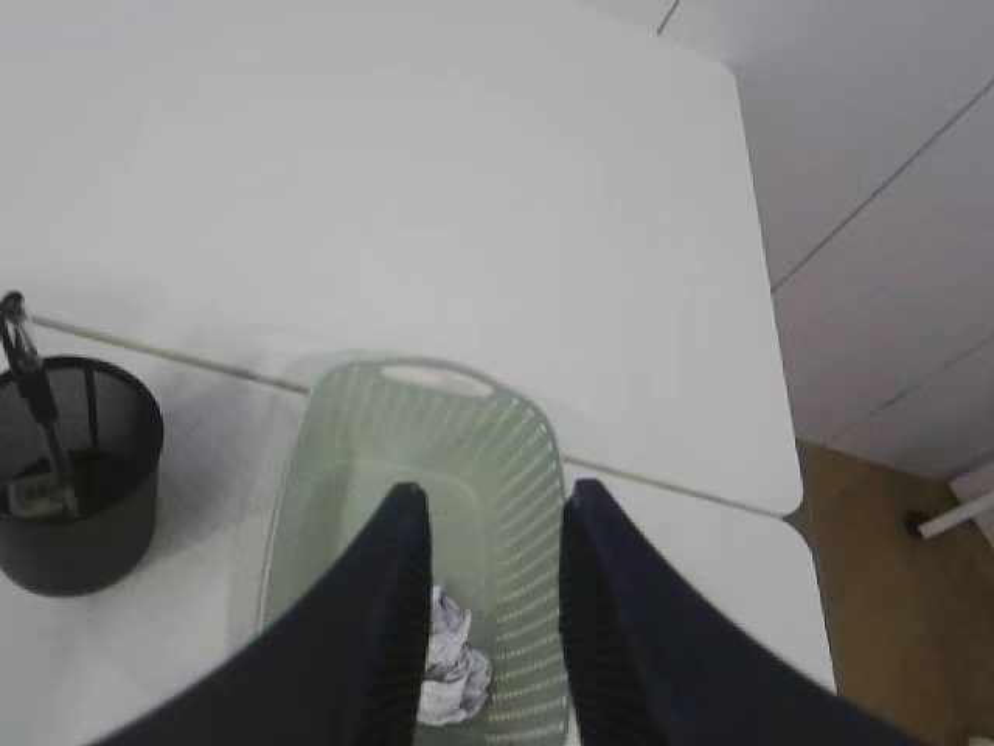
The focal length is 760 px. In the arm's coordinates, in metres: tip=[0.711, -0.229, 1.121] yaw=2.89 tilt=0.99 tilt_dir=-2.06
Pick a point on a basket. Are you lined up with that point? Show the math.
Basket: at (521, 467)
Spot straight below the gripper: (257, 709)
Gap right in the image ~ 0.136 m
Gap up in the image ~ 0.133 m
Image right, in the arm's axes = (cos(yaw), sin(yaw)) = (cos(2.89), sin(2.89)) = (-0.969, 0.249)
Image up, in the arm's axes = (-sin(yaw), cos(yaw)) = (-0.249, -0.969)
Move = gap right * image right + gap up * image up = 0.136 * (-0.969, 0.249) + 0.133 * (-0.249, -0.969) = (-0.165, -0.095) m
Target = tip + move = (0.711, -0.229) + (-0.165, -0.095) = (0.546, -0.324) m
Distance to move = sqrt((-0.165)**2 + (-0.095)**2) = 0.190 m
Lined up (within 0.02 m)? 0.190 >= 0.02, so no
